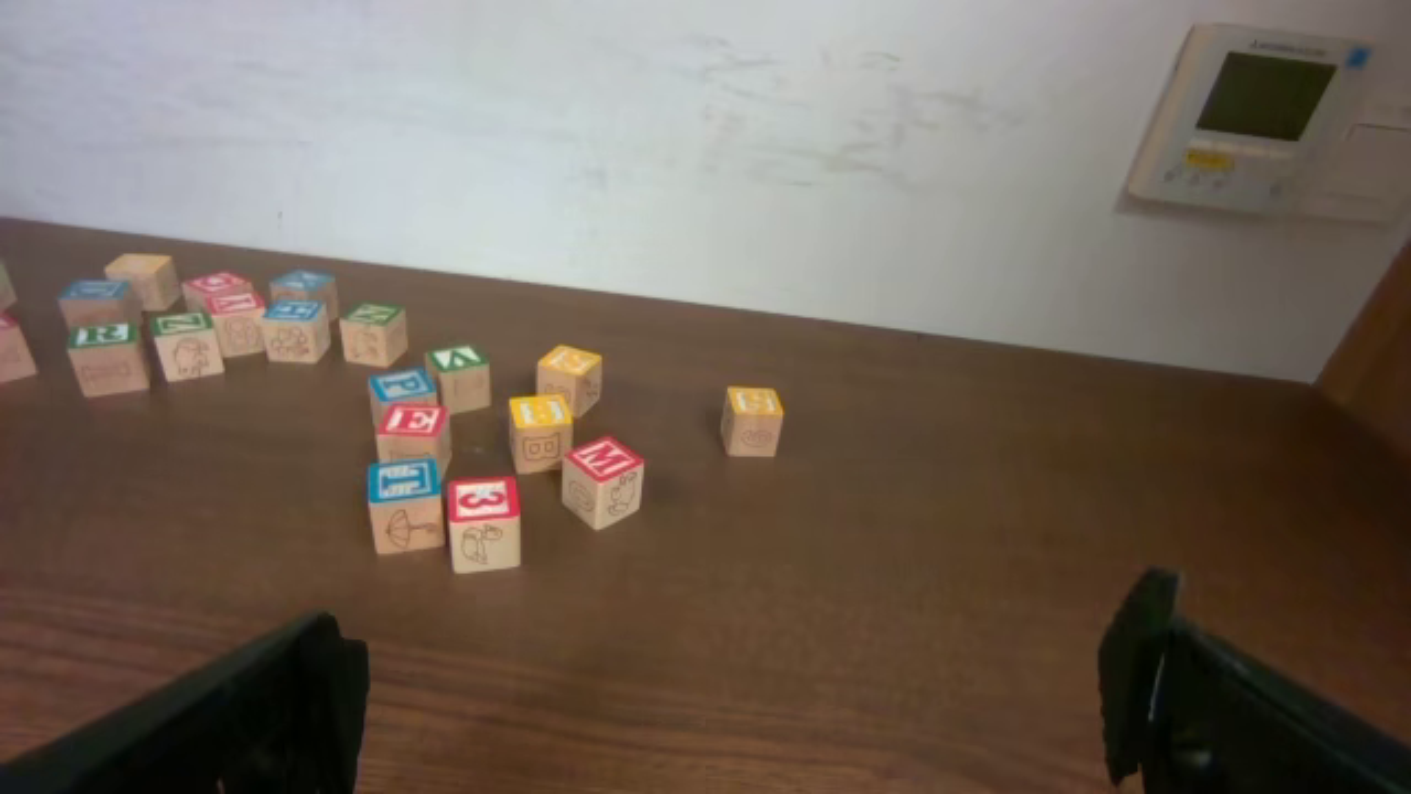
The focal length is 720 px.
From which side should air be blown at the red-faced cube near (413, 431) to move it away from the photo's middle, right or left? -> right
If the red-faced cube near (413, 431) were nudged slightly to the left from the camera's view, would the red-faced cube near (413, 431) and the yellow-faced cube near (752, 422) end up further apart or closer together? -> further apart
